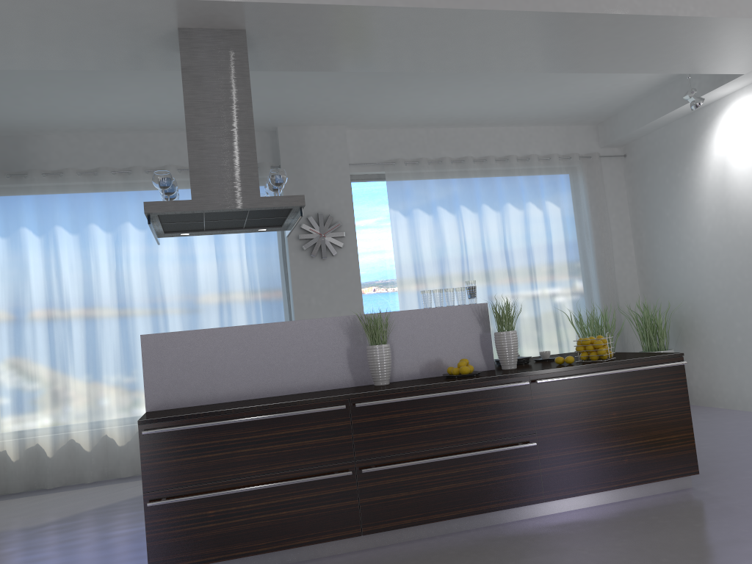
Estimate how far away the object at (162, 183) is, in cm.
412.5
